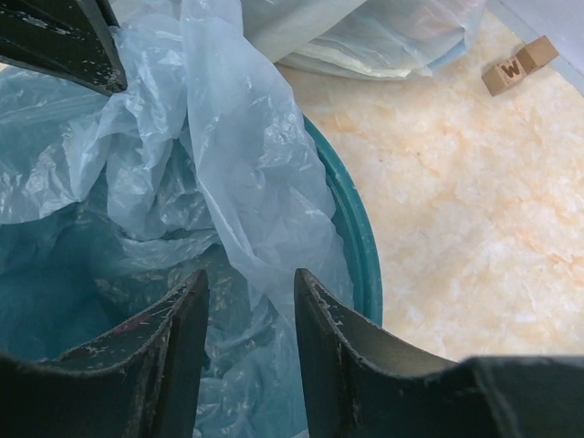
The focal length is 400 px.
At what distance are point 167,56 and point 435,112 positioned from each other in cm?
41.8

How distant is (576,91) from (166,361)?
618 mm

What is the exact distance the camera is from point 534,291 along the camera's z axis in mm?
491

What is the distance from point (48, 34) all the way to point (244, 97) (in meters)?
0.091

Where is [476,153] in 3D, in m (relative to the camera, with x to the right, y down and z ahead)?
(0.229, -0.081, 0.509)

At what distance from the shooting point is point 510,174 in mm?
507

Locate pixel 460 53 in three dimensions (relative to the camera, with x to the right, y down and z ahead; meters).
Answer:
(0.171, -0.170, 0.417)

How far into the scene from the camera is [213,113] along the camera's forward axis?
0.159 m

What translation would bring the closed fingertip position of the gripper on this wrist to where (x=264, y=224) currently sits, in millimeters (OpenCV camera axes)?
(4, -19, 21)

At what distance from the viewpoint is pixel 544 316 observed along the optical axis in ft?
1.601

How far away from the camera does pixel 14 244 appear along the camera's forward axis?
8.64 inches

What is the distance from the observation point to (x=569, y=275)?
0.495 m

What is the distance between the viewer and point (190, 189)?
0.736ft

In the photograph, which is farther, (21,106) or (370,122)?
(370,122)

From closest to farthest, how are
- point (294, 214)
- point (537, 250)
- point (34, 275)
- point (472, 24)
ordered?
point (294, 214) → point (34, 275) → point (472, 24) → point (537, 250)

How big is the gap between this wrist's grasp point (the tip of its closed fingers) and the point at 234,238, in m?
0.019

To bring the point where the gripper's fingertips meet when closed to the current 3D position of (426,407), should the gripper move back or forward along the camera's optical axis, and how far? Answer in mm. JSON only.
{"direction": "back", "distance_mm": 105}

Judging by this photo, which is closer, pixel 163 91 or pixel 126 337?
pixel 126 337

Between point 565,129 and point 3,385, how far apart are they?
0.620 meters

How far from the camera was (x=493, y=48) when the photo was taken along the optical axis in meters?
0.527

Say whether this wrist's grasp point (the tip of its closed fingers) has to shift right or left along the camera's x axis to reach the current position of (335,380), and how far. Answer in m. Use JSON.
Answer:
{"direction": "right", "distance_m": 0.024}

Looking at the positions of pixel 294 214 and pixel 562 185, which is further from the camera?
pixel 562 185

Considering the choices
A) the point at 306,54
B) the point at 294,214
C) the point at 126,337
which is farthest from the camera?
the point at 306,54

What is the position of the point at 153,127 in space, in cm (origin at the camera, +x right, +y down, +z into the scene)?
(-6.7, -4.4, 18.6)

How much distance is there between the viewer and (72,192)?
203mm

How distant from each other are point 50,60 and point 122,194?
7.6 cm

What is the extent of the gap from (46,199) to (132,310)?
123 mm
